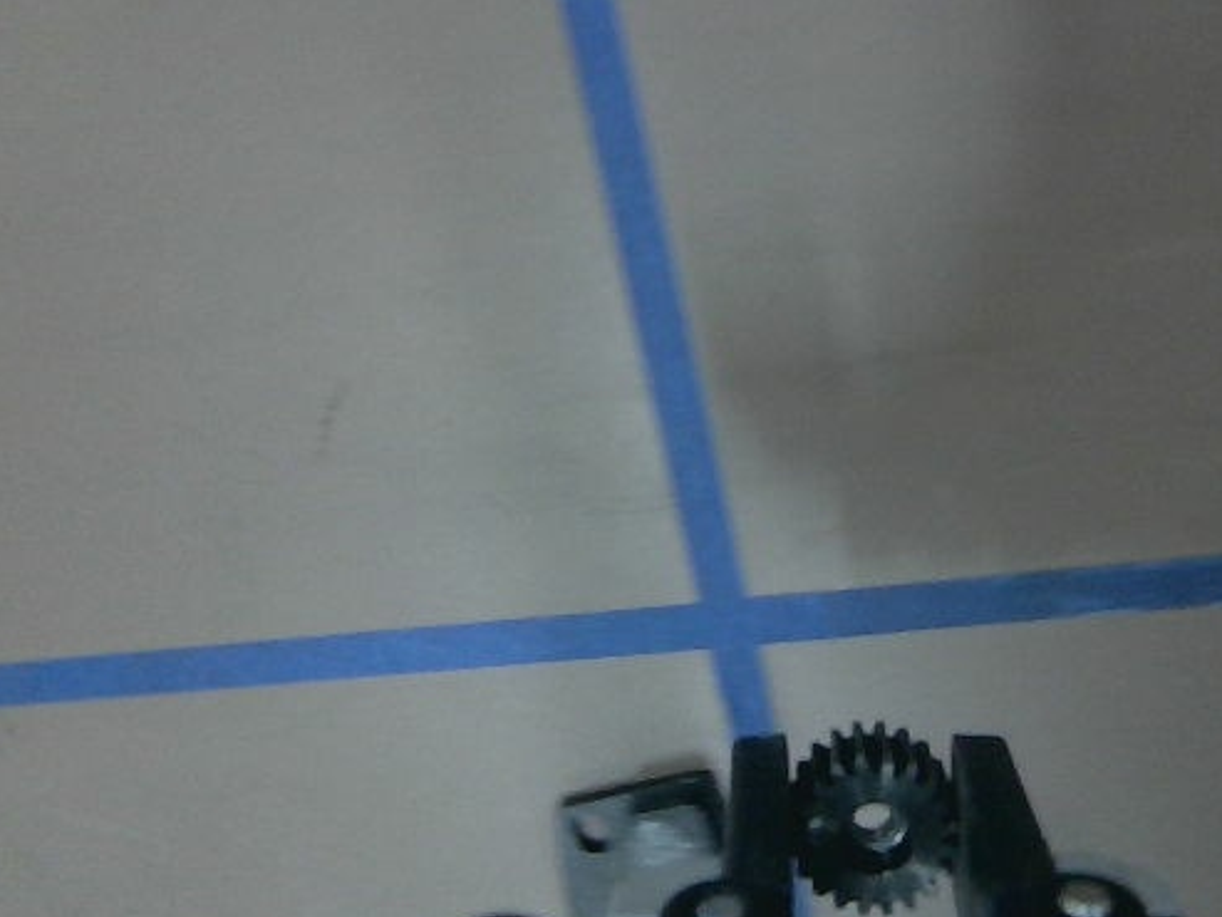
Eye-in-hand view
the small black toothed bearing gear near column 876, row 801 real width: 0.019 m
